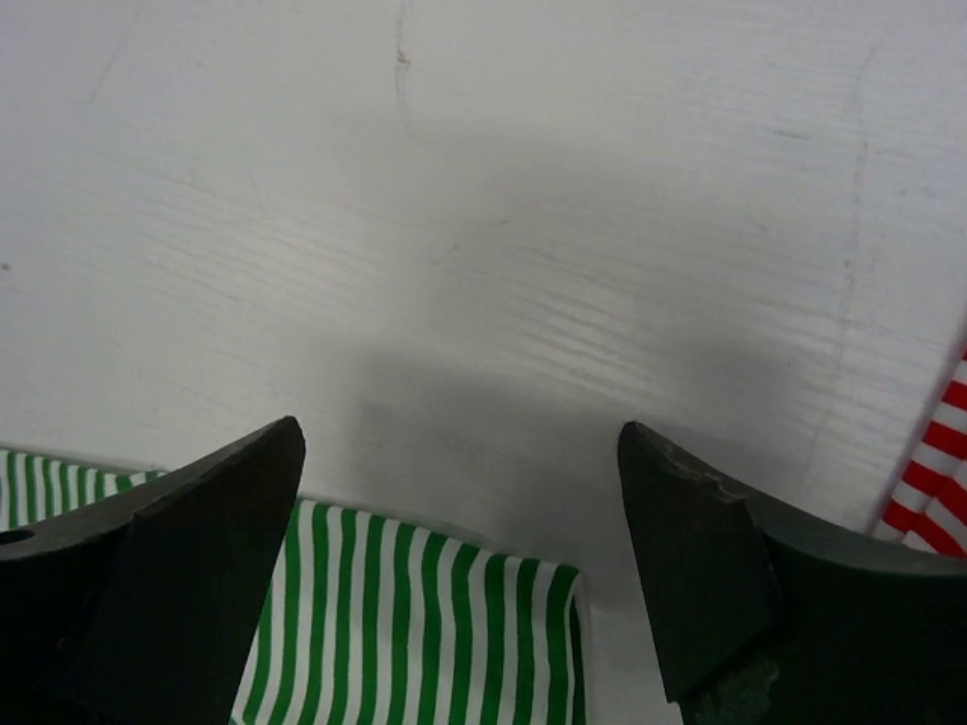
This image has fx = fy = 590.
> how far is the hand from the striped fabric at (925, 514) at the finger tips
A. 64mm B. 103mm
B
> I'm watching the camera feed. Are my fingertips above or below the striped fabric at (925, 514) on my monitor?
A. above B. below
A
